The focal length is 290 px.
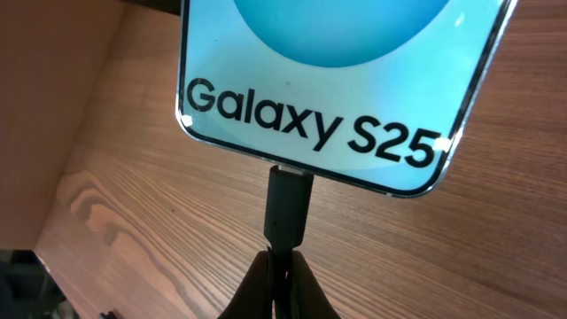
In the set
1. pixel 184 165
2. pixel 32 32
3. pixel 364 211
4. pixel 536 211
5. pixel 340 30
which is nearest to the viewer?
pixel 340 30

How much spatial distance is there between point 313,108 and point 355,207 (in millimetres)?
249

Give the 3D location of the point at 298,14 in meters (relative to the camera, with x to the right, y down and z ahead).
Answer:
(0.004, -0.033, 0.065)

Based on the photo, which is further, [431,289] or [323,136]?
[431,289]

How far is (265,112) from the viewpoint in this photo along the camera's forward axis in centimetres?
7.2

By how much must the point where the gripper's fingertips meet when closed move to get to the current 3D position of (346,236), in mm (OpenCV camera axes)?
(69, 45, 202)

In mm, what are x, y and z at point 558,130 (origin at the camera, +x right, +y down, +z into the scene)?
(221, -22, 226)

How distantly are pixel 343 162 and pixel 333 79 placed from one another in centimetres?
2.0

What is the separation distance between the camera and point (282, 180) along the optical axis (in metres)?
0.09

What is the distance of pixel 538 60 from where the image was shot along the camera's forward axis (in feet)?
0.80

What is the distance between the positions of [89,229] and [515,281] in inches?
26.90

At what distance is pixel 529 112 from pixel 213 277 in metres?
0.38

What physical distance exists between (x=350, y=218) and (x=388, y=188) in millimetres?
242

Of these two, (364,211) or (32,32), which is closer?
(364,211)

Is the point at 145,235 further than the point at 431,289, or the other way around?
the point at 145,235

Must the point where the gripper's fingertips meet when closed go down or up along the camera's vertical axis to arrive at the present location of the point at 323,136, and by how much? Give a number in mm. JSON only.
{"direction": "up", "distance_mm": 40}

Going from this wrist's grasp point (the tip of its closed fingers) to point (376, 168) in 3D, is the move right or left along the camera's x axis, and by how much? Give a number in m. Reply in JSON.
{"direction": "right", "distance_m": 0.023}

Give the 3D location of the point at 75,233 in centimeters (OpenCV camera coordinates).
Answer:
(-44.3, 16.1, 61.5)

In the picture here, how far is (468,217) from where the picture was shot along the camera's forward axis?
24.5 cm

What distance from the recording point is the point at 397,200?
10.98 inches

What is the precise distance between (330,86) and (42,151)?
858mm

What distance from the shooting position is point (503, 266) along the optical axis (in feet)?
0.74

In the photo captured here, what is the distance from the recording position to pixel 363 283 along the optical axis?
27.7 cm

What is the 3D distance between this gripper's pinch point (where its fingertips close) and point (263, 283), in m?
0.03

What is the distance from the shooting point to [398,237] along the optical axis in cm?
27.0

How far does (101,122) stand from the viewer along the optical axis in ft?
2.21

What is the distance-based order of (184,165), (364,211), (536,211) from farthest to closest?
1. (184,165)
2. (364,211)
3. (536,211)
